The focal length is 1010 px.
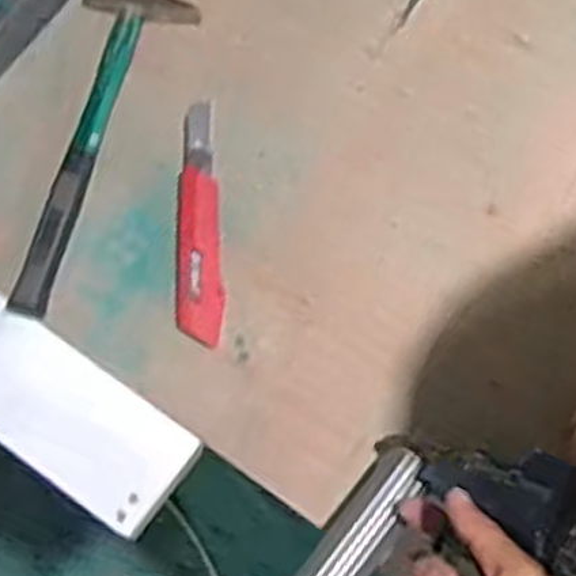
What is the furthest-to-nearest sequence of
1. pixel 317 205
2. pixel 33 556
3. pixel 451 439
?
pixel 33 556 > pixel 317 205 > pixel 451 439

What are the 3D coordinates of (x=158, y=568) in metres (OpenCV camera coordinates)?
(-0.190, 0.410, 1.463)

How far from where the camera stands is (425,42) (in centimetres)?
80.6

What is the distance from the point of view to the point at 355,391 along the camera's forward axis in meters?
0.716

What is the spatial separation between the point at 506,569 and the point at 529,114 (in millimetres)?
381

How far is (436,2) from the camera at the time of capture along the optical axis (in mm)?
815

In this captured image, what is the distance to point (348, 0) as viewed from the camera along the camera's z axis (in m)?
0.818

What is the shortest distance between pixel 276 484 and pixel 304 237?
0.602ft

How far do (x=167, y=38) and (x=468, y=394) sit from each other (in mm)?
363

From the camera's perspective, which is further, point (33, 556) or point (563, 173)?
point (33, 556)

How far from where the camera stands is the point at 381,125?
784 mm

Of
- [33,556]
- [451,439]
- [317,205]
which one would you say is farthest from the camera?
[33,556]

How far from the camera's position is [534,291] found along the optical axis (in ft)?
2.368

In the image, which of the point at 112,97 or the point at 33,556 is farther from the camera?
the point at 33,556

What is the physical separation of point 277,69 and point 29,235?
0.746ft

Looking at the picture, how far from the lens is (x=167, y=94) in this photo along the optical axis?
793 millimetres

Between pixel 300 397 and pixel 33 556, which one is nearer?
pixel 300 397

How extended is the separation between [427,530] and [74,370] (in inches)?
11.36

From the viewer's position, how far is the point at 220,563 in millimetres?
1440

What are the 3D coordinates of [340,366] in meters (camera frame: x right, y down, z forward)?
(0.038, 0.056, 0.723)

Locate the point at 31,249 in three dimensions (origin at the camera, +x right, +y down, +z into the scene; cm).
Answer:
(-18.6, -2.7, 75.7)

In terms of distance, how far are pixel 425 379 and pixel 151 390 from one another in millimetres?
198

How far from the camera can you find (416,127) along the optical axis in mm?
781
